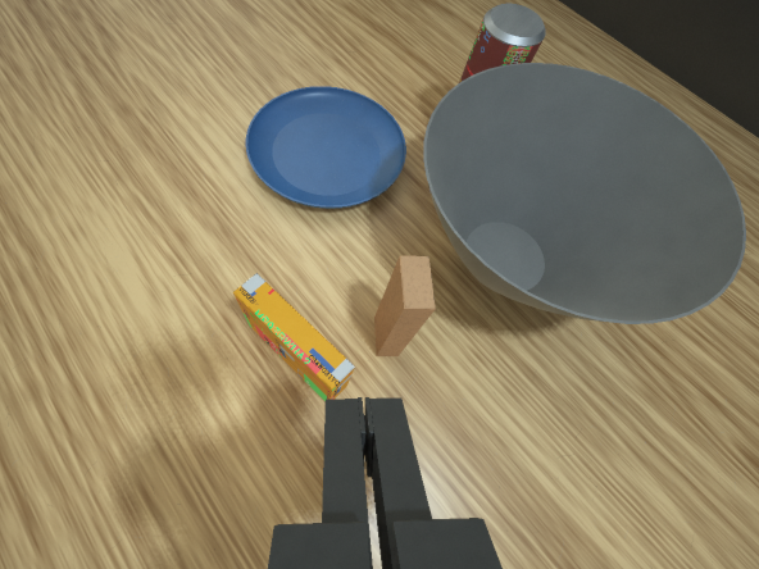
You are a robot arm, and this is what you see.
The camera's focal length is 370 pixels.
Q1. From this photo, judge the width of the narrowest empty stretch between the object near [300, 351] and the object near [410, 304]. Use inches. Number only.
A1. 1.4

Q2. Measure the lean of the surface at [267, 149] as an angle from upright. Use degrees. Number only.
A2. 74

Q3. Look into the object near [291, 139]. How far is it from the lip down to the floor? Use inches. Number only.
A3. 0.6

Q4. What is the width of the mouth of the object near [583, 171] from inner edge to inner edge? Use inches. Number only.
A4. 9.0

